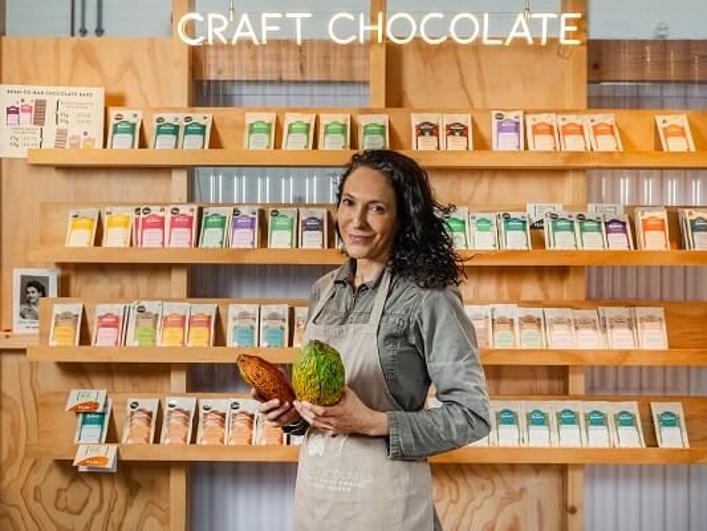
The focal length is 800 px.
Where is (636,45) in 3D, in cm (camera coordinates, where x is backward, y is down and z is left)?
(-356, -98, -126)

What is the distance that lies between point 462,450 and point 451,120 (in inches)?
53.9

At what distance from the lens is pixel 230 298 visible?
11.7 ft

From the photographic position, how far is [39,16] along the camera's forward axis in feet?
14.6

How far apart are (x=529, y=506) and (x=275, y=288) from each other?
4.88ft

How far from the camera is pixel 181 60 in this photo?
3531 mm

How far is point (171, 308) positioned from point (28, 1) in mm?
2197

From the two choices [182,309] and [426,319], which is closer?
[426,319]

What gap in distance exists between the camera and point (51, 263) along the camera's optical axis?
11.8 ft

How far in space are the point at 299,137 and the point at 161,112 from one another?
0.62m

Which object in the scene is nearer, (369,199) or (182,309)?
(369,199)

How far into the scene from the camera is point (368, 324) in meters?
1.73

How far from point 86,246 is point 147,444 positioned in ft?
2.81

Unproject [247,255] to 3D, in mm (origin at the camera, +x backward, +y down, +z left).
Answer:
(-3248, -40, 429)

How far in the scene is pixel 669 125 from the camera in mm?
3356

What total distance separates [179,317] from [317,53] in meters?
1.32

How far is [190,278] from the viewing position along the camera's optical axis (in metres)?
3.57

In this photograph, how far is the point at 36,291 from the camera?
3.58 metres

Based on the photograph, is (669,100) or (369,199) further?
(669,100)

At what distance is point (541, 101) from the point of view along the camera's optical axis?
11.6 feet

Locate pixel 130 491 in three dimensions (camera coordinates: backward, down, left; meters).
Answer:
(-3.60, 1.01, 0.99)
